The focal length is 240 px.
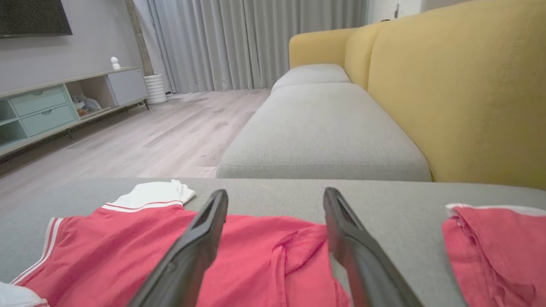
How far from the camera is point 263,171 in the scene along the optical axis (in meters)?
0.603

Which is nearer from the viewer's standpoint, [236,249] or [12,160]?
[236,249]

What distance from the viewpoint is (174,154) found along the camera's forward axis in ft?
5.212

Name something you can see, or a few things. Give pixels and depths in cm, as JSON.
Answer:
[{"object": "bunched garment", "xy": [507, 254], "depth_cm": 20.0}]

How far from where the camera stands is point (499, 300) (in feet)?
0.594

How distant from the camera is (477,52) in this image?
1.535 feet

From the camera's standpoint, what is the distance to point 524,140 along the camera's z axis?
42.4 cm

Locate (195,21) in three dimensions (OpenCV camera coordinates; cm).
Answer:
(-109.2, -185.4, 349.0)

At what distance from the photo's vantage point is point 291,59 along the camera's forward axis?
2.900 m

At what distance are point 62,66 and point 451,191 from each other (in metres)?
3.071

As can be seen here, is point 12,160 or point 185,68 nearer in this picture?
point 12,160

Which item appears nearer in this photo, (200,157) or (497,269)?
(497,269)

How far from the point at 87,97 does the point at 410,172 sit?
3.016 m

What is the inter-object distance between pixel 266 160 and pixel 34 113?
2.079 metres

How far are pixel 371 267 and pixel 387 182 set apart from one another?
396 mm

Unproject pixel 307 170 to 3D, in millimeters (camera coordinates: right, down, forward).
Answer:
(85, 42, 582)

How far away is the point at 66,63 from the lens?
227.5cm

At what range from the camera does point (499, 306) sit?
17.8 centimetres
